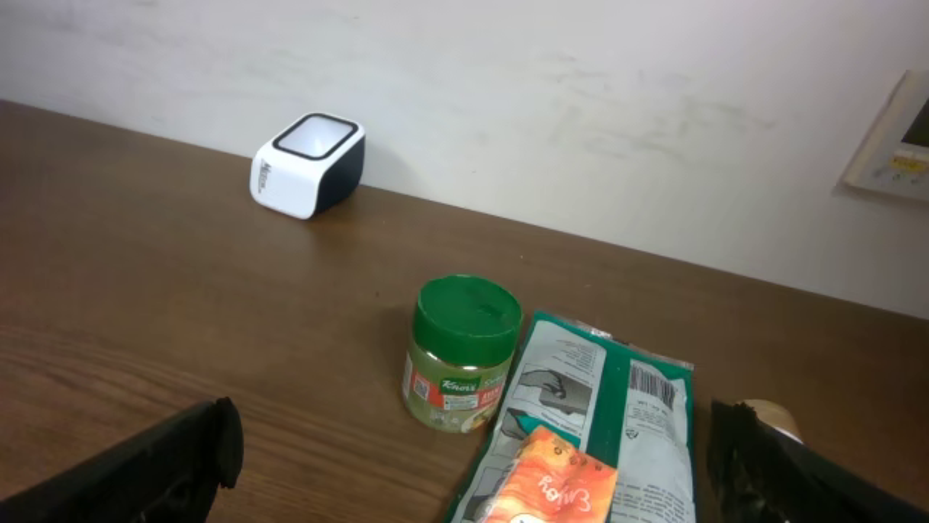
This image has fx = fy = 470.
Out of the orange snack packet at (x=559, y=484) and the green jar, the one further from the camera is the green jar.
The physical width of the green jar comes out to 5.9 centimeters.
The longest side of the green jar is approximately 9.8 centimeters.
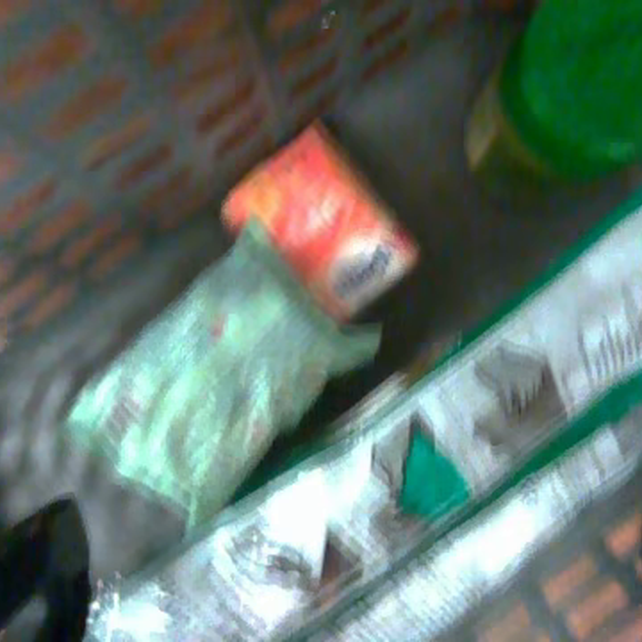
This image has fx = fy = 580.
The physical width of the orange snack packet comes out to 4.8 centimeters.
The longest side of the orange snack packet is approximately 7.5 centimeters.
